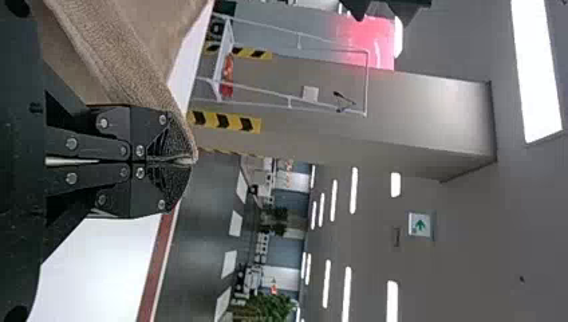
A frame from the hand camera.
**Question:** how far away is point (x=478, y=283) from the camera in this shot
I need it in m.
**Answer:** Roughly 2.294 metres

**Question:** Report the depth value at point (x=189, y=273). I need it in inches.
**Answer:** Roughly 146.9 inches

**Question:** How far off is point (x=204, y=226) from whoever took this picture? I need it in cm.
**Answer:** Roughly 419.6 centimetres

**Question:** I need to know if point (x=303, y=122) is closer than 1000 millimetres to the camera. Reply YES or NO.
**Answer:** NO

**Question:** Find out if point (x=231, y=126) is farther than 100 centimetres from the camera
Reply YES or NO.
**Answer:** YES

